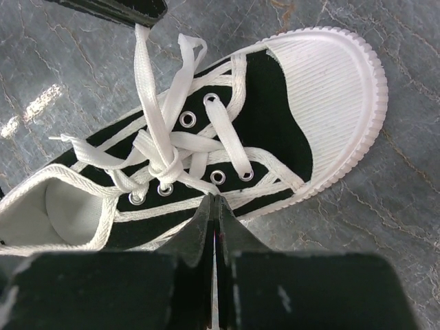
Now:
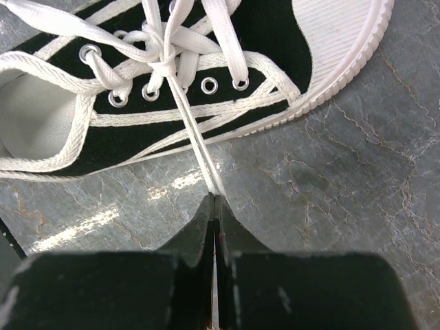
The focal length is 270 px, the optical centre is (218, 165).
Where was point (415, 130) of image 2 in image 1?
[436, 216]
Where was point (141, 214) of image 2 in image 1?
hidden
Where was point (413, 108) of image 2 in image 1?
[431, 193]
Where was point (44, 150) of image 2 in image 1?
[79, 226]
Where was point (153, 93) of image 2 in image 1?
[167, 190]
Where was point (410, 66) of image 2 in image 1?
[421, 153]
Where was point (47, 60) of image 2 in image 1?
[80, 172]
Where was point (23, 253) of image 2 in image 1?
hidden
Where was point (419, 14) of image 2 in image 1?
[423, 106]
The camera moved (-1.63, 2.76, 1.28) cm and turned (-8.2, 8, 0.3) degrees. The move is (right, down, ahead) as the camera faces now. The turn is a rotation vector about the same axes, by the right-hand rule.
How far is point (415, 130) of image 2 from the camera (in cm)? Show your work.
Same point in image 1: (436, 216)
Lens distortion: small
Without the rotation = (436, 216) rotated by (8.2, -8, -0.3) degrees = (377, 173)
Parallax in y = 173 - 130 = 43 px
Pixels from centre = 173 - 165 = 8 px
Depth = (focal length * move down - pixels from centre * move ahead) / parallax = (270 * 2.76 - 8 * 1.28) / 43 = (745.2 - 10.24) / 43 = 734.96 / 43 = 17.1 cm
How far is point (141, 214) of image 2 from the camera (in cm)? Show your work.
Same point in image 1: hidden, so can't triangulate
Estimated depth ≈ 21.7 cm
